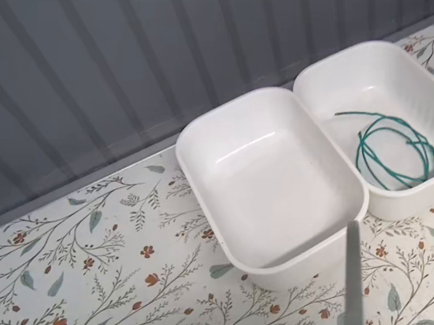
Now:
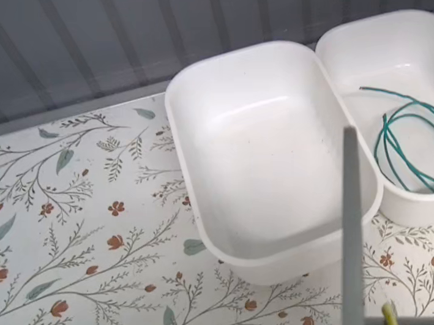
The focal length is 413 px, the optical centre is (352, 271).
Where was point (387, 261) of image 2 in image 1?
[381, 252]
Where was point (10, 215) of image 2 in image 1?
[59, 274]
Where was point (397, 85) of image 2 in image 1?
[366, 106]
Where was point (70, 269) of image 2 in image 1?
[119, 308]
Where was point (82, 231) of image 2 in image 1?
[122, 275]
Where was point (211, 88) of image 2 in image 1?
[211, 137]
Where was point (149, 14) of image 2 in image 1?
[148, 85]
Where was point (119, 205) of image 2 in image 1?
[149, 249]
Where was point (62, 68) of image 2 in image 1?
[79, 144]
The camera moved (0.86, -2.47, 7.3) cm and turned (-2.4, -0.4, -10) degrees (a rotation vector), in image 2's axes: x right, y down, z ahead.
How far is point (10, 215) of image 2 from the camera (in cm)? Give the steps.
Same point in image 1: (59, 274)
Lens distortion: small
Without the rotation = (59, 274) rotated by (2.4, 0.4, 10) degrees = (68, 206)
Disparity in x = 68 − 10 = 58 px
Pixels from centre = 68 − 352 = -284 px
Depth = (focal length × move right − pixels from centre × move ahead) / disparity = (413 × 0.86 − (-284) × 7.3) / 58 = (355.18 − (-2073.2)) / 58 = 2428.38 / 58 = 41.9 cm
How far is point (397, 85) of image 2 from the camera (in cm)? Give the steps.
Same point in image 1: (366, 106)
Lens distortion: small, but non-square pixels can throw off triangulation
Depth ≈ 51.2 cm
